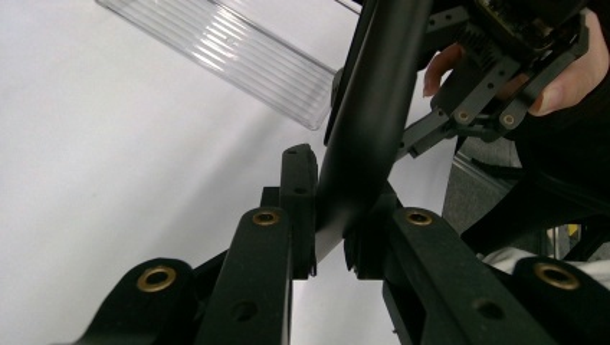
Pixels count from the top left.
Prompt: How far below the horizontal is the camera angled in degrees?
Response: 57°

